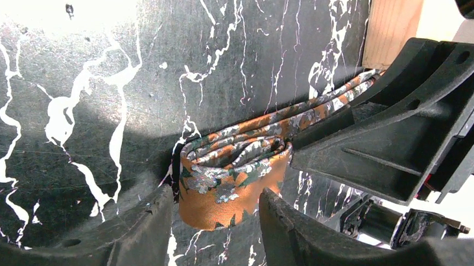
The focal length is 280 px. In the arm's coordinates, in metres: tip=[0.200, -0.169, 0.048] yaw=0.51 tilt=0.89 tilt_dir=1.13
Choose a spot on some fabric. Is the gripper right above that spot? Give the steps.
Fabric: at (235, 161)
Going straight down, the gripper lands at: (210, 188)
Offset right in the picture ≈ 0.026 m
Offset up in the picture ≈ 0.007 m
Picture right, in the arm's axes = (cos(yaw), sin(yaw)) = (cos(0.51), sin(0.51)) = (0.873, 0.488)
Picture up, in the arm's axes = (-sin(yaw), cos(yaw)) = (-0.488, 0.873)
Move = offset right × picture right + offset up × picture up = 0.026 × (0.873, 0.488) + 0.007 × (-0.488, 0.873) = (0.019, 0.019) m
Goal = tip + move = (0.200, -0.169) + (0.019, 0.019) = (0.219, -0.150) m
Distance to move = √(0.019² + 0.019²) = 0.027 m
Lined up (within 0.02 m)? 0.027 ≥ 0.02, so no
